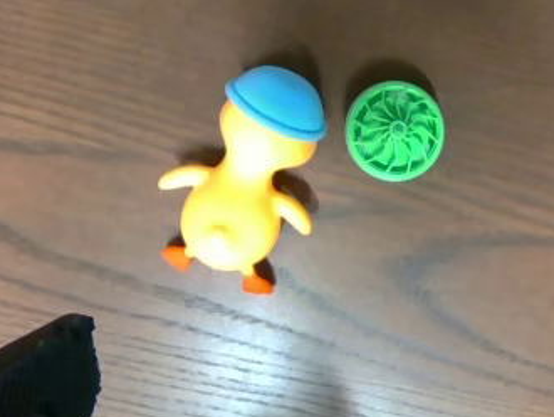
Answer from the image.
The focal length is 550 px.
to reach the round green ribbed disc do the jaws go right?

yes

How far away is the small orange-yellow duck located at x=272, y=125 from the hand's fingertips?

6.7 in

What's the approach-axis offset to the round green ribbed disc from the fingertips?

7.3 in

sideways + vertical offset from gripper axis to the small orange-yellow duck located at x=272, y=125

left by 1.4 in / down by 1.1 in

